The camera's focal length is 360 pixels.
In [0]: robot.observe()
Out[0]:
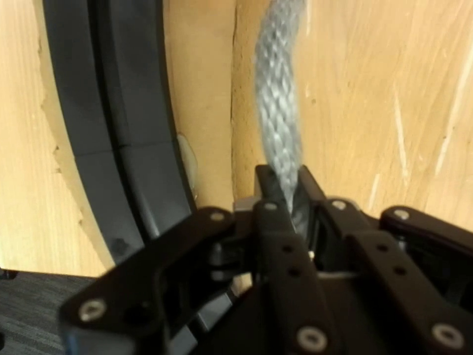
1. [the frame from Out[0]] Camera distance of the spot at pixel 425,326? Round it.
7 cm
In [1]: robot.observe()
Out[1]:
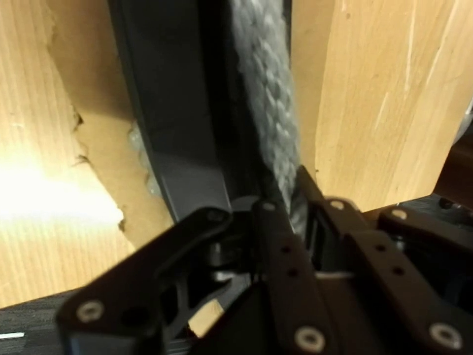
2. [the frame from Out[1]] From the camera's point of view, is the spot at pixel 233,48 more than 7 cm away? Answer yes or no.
yes
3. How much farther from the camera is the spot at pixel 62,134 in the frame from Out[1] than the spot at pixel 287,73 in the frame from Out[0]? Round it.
4 cm
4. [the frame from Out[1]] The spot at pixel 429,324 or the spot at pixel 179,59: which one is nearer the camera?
the spot at pixel 429,324
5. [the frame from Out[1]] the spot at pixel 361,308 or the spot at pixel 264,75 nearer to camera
the spot at pixel 361,308
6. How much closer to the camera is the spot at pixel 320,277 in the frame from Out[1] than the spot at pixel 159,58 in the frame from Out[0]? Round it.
11 cm
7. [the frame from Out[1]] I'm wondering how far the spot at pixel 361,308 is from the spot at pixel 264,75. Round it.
9 cm
